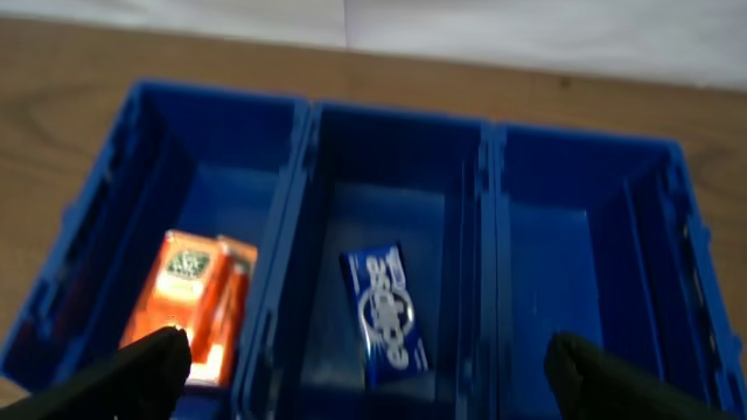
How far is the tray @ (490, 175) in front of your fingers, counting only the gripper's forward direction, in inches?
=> 4.2 inches
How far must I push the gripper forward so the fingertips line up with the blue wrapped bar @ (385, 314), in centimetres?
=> 8.9 centimetres
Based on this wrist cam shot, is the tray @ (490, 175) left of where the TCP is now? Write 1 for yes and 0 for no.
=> 0
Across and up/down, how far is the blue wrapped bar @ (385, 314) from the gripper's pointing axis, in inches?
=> 0.2 inches to the right, then 3.1 inches down
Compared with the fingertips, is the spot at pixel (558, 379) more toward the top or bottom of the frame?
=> bottom
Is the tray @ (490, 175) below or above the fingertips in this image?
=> above
